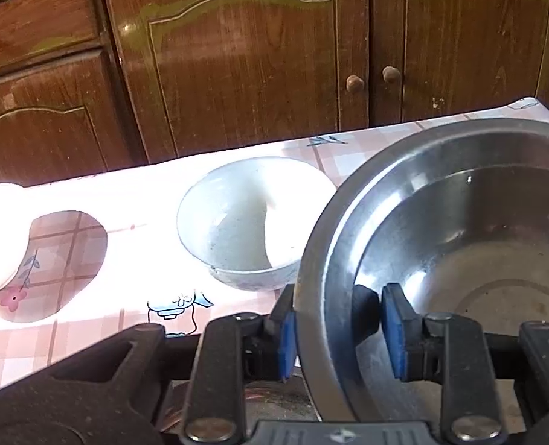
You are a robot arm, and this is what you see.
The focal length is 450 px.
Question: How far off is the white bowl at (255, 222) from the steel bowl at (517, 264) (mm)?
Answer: Approx. 256 mm

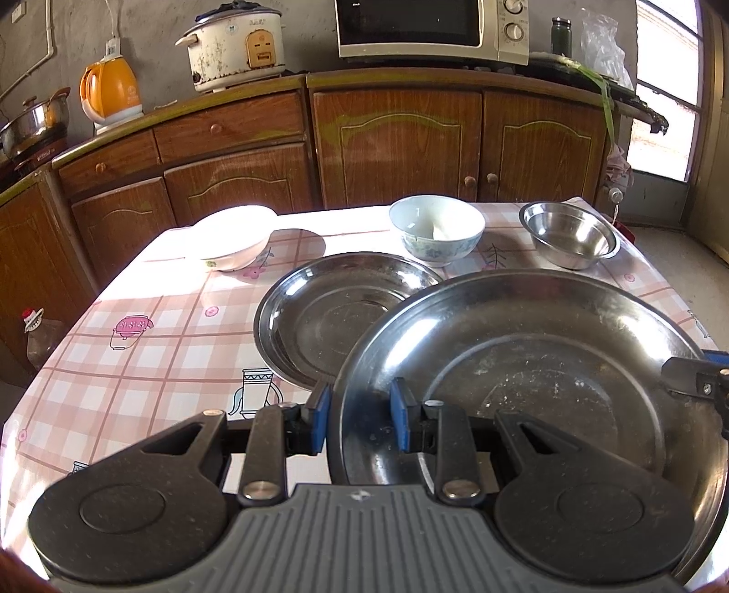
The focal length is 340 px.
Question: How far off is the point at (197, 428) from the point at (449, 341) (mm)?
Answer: Approx. 146 mm

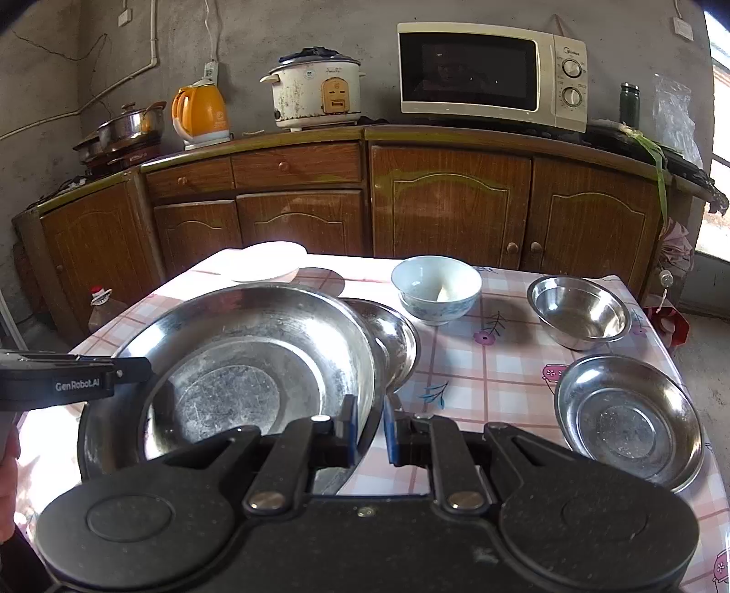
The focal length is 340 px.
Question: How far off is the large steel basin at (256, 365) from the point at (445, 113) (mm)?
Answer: Approx. 744 mm

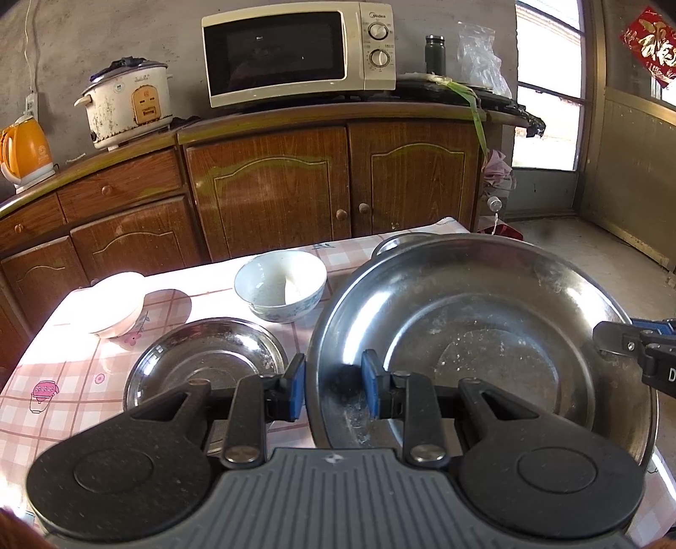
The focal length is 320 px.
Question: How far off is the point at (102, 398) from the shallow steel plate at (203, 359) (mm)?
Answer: Approx. 167 mm

